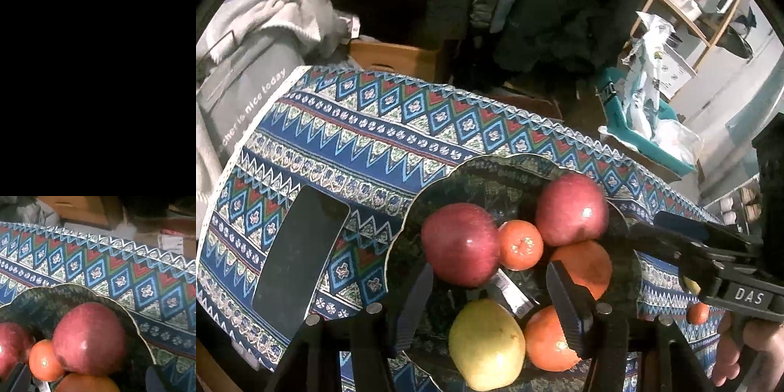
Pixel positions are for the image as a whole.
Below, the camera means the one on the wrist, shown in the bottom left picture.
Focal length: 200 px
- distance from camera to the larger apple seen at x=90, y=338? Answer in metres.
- Estimated at 0.162 m.
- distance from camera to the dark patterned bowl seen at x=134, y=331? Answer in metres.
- Estimated at 0.176 m.
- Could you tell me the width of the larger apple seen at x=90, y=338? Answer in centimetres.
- Best guess: 6.6 cm.
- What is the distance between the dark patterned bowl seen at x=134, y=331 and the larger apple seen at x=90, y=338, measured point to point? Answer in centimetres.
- Estimated: 4.2 cm.
